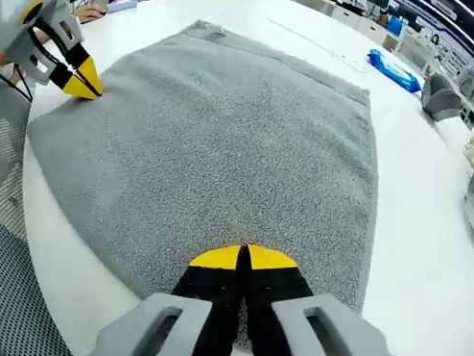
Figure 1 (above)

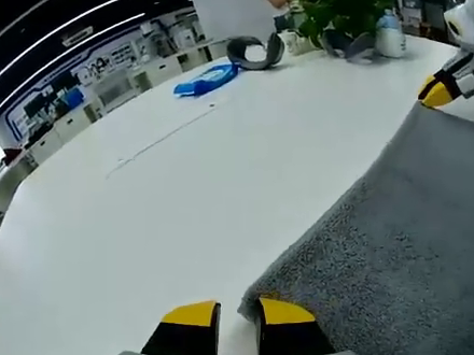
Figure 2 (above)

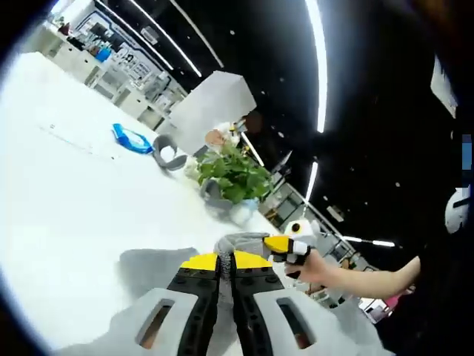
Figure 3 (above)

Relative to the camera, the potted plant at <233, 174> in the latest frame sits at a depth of 0.694 meters.
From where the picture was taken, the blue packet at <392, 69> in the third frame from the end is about 0.357 meters away.
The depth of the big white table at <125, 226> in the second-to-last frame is 0.229 meters.
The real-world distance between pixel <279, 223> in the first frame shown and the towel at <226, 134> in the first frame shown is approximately 0.088 meters.
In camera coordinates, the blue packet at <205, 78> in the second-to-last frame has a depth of 0.569 meters.
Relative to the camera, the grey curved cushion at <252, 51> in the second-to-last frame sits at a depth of 0.658 meters.
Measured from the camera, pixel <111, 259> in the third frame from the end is 0.109 meters away.
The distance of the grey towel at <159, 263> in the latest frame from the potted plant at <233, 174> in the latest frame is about 0.549 meters.
